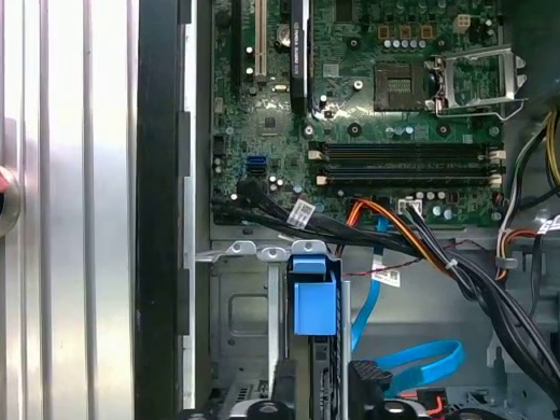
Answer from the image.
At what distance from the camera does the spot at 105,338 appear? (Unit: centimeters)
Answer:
approximately 37.8 centimeters
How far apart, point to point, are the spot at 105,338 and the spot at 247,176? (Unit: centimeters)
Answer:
approximately 19.1 centimeters
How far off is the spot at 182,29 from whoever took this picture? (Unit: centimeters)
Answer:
approximately 21.2 centimeters
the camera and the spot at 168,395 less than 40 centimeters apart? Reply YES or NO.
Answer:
YES
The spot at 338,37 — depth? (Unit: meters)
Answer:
approximately 0.364 meters
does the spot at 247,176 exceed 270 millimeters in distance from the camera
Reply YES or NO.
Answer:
YES
